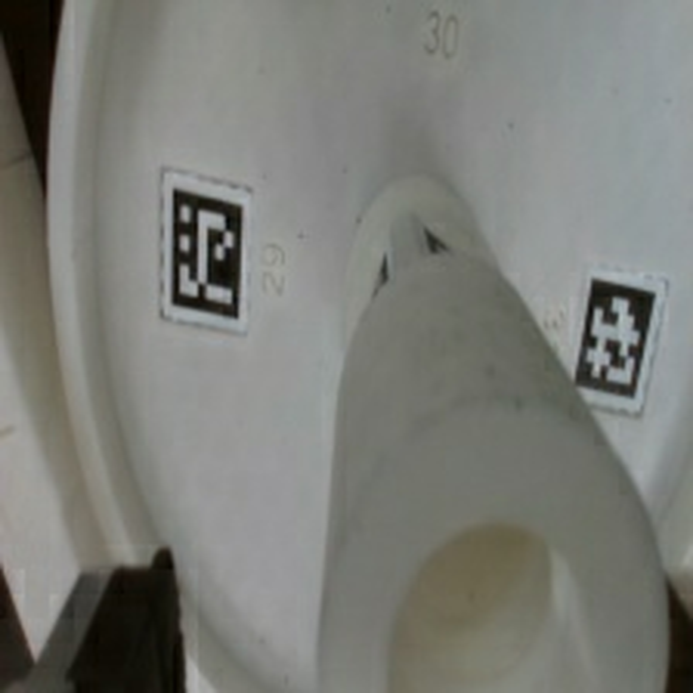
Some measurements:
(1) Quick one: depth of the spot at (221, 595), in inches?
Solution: 6.7 in
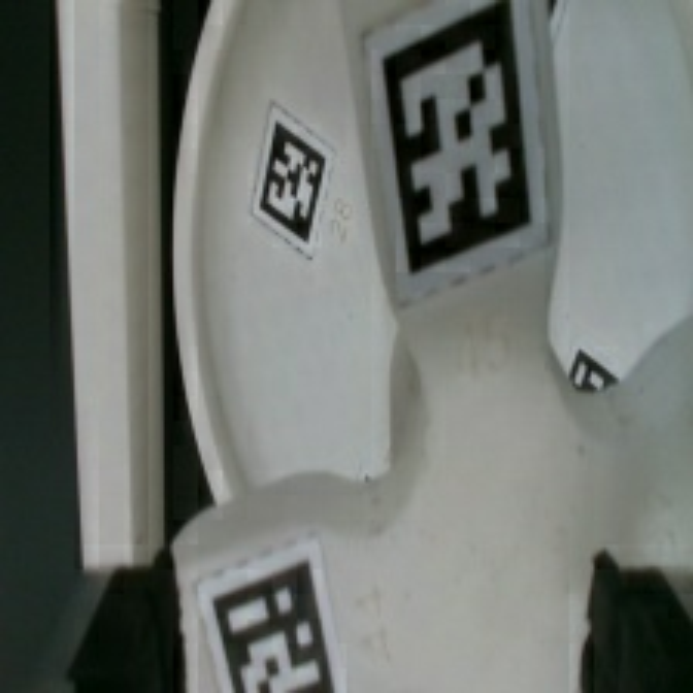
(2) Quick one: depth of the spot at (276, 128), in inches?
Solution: 7.0 in
